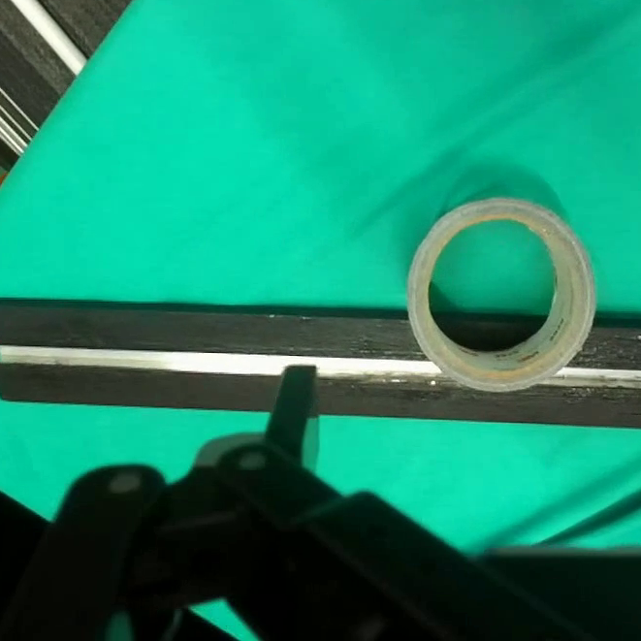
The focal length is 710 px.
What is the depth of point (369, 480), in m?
0.485
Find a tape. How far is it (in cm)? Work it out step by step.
Position in the image: (505, 370)
Edge pixels: (501, 198), (501, 391)
Size in pixels = 391 - 198 = 193 px
Actual size ≈ 9.8 cm
Distance from the camera = focal length × actual size / size in pixels = 710 × 9.8 / 193 = 36.1 cm
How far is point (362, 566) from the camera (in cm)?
8.4
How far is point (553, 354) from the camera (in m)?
0.361
